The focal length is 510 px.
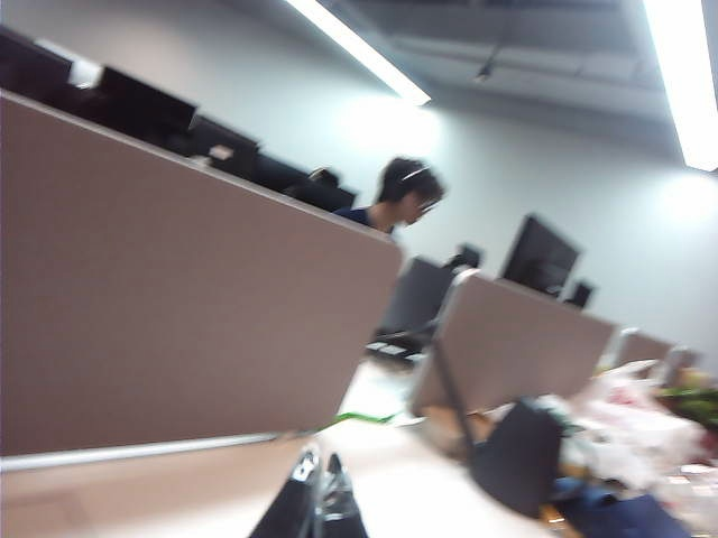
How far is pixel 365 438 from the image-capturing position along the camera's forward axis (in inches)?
34.95

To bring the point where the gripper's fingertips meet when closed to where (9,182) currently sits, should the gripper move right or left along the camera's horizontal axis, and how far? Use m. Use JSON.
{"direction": "left", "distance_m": 0.263}

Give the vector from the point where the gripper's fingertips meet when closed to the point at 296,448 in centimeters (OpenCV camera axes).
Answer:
(-9.7, 22.7, 66.2)

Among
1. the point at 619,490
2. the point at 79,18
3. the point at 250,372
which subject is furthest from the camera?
the point at 79,18

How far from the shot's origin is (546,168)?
4.372 m

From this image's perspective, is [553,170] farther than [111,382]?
Yes

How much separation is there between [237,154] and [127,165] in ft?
11.548

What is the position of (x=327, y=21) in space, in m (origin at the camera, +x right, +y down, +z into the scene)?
(-0.317, -1.902, 3.912)

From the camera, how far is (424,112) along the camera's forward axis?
5.247m

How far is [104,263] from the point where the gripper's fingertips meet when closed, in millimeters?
437

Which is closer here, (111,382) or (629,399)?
(111,382)

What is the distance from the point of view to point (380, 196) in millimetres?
1997

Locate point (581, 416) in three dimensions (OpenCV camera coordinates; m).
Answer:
(0.636, 0.437, 1.528)

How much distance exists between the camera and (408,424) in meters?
1.036

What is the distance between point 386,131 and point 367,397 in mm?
4706

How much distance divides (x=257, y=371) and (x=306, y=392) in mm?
114

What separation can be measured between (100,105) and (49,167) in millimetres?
3537

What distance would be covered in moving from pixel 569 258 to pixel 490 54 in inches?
110.88

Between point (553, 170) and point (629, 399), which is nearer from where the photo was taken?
point (629, 399)

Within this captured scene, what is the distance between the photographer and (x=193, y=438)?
63.2cm

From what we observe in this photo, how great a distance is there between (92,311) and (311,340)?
297 mm

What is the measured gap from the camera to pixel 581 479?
0.969 m

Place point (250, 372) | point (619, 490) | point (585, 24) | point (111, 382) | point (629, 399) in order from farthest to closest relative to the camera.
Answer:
point (585, 24) → point (629, 399) → point (619, 490) → point (250, 372) → point (111, 382)

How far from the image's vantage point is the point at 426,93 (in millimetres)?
5249

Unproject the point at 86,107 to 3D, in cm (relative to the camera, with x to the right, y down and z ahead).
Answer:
(-193.0, -112.1, 351.0)

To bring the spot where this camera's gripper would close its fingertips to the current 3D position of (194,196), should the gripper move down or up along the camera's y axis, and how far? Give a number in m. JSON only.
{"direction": "up", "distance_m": 0.110}

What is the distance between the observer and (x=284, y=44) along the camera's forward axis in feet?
16.449
